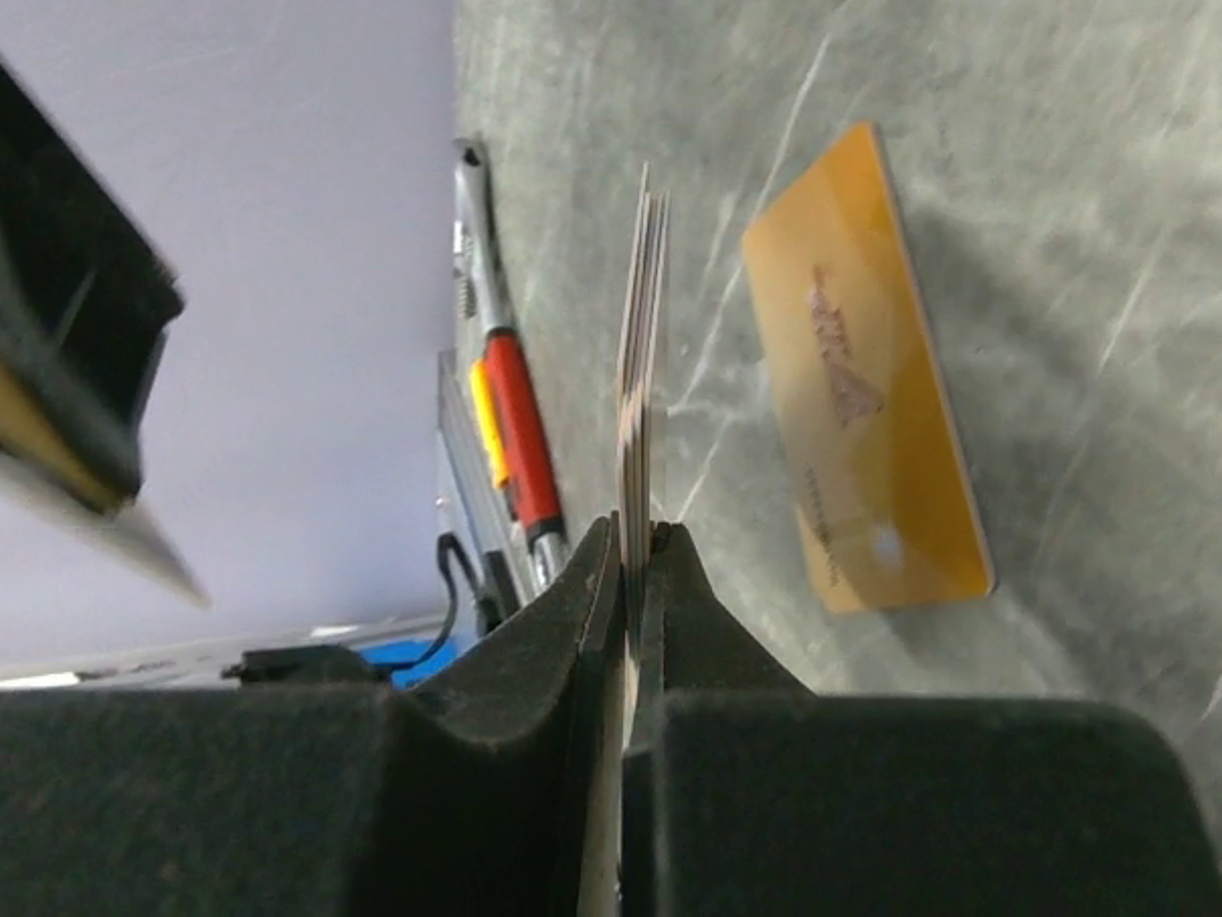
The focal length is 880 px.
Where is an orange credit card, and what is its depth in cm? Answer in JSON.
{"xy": [891, 531], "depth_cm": 16.4}
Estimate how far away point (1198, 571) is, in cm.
10.8
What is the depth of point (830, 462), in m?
0.180
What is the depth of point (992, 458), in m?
0.139
